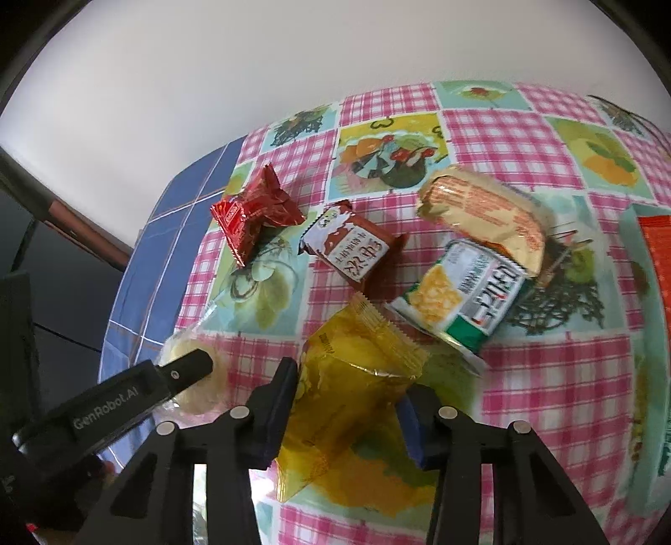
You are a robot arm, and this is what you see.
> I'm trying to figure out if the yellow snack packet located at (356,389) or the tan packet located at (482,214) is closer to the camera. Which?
The yellow snack packet.
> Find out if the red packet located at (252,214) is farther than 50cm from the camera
No.
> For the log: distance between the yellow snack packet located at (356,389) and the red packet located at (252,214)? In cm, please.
16.5cm.
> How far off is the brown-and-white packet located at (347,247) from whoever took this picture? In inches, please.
6.6in.
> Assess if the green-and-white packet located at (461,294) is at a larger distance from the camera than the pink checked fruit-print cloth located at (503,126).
No.
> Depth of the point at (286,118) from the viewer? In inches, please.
12.6in.
